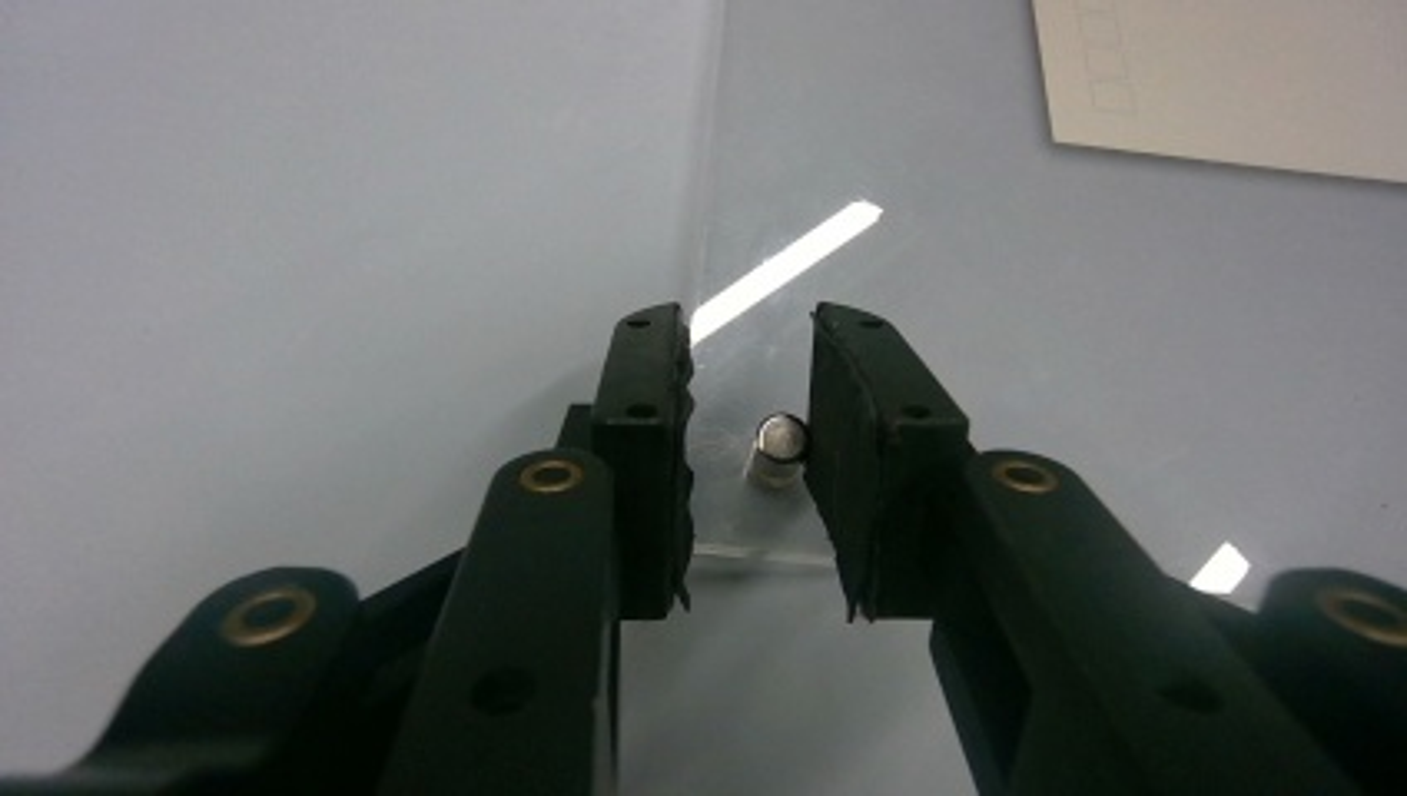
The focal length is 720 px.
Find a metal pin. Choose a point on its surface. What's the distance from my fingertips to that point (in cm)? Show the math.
Where the fingertips would meet: at (735, 367), depth ~ 10.8 cm
Metal pin: at (778, 442), depth ~ 9.9 cm
Ahead = object depth - fingertip depth = 9.9 - 10.8 = -0.9 cm
Right of the fingertips ~ 0.6 cm
Down from the fingertips ~ 1.1 cm
Total distance = sqrt(ahead**2 + right**2 + down**2) = sqrt((-0.9)**2 + 0.6**2 + 1.1**2) = 1.5 cm
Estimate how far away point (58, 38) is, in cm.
14.1
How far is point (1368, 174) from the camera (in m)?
0.148
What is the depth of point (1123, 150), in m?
0.147
